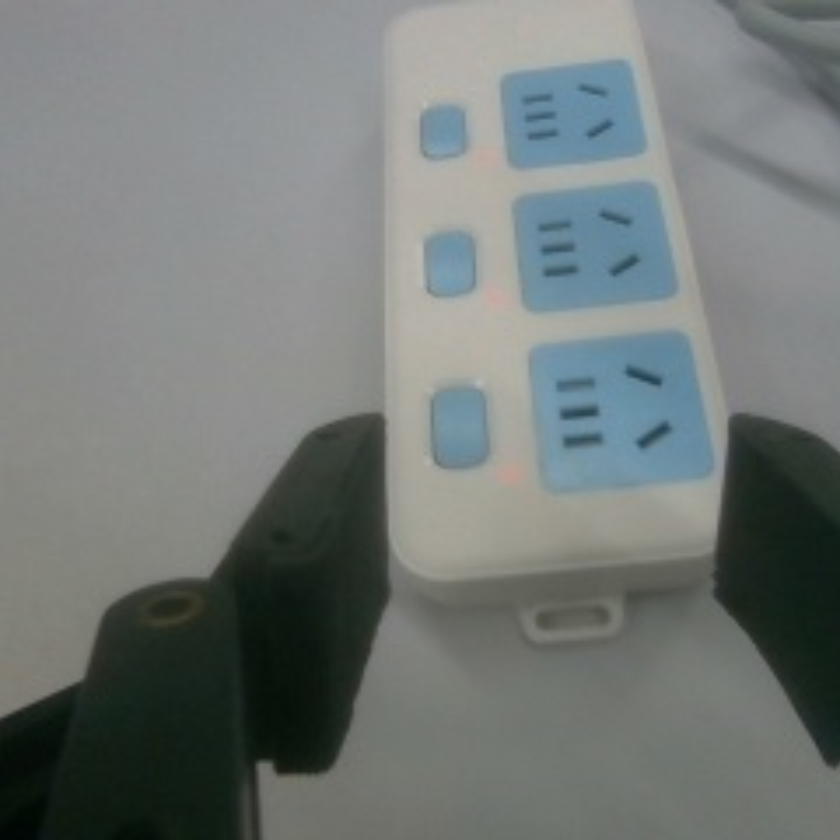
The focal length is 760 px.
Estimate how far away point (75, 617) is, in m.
0.18
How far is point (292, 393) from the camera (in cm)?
20.1
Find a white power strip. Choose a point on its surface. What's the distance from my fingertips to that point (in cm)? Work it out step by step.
Where the fingertips would meet: pixel (549, 464), depth ≈ 11.2 cm
White power strip: pixel (554, 386), depth ≈ 16.1 cm
Forward = object depth − fingertip depth = 16.1 − 11.2 = 4.9 cm
Right of the fingertips ≈ 0.5 cm
Down from the fingertips ≈ -1.3 cm
Straight-line distance = √(forward² + right² + down²) = √(4.9² + 0.5² + (-1.3)²) = 5.1 cm
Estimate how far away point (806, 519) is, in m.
0.08
